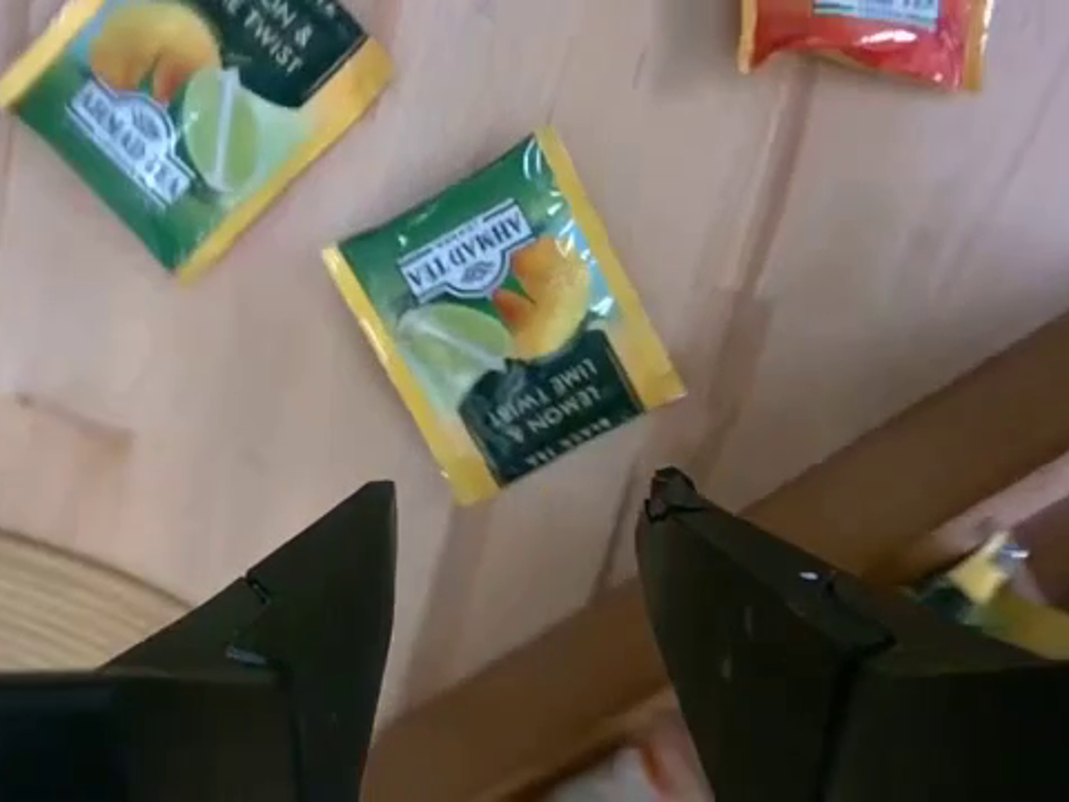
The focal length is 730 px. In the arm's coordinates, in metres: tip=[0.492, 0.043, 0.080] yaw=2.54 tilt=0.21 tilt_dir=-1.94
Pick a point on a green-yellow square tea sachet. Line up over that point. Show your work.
Green-yellow square tea sachet: pixel (488, 290)
Going straight down, the gripper lands at: (516, 422)
Gap right in the picture ≈ -0.008 m
Gap up in the picture ≈ 0.033 m
Picture right, in the arm's axes = (cos(yaw), sin(yaw)) = (cos(2.54), sin(2.54)) = (-0.824, 0.566)
Picture up, in the arm's axes = (-sin(yaw), cos(yaw)) = (-0.566, -0.824)
Move = gap right × picture right + gap up × picture up = -0.008 × (-0.824, 0.566) + 0.033 × (-0.566, -0.824) = (-0.012, -0.032) m
Goal = tip + move = (0.492, 0.043) + (-0.012, -0.032) = (0.480, 0.011) m
Length of the move = √((-0.012)² + (-0.032)²) = 0.034 m
Lined up already (within 0.02 m)? 0.034 ≥ 0.02, so no
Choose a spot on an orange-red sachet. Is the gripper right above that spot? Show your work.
Orange-red sachet: pixel (914, 41)
Going straight down, the gripper lands at: (516, 422)
Gap right in the picture ≈ 0.091 m
Gap up in the picture ≈ 0.092 m
Picture right, in the arm's axes = (cos(yaw), sin(yaw)) = (cos(2.54), sin(2.54)) = (-0.824, 0.566)
Picture up, in the arm's axes = (-sin(yaw), cos(yaw)) = (-0.566, -0.824)
Move = gap right × picture right + gap up × picture up = 0.091 × (-0.824, 0.566) + 0.092 × (-0.566, -0.824) = (-0.127, -0.024) m
Goal = tip + move = (0.492, 0.043) + (-0.127, -0.024) = (0.365, 0.019) m
Length of the move = √((-0.127)² + (-0.024)²) = 0.129 m
Lined up (within 0.02 m)? 0.129 ≥ 0.02, so no
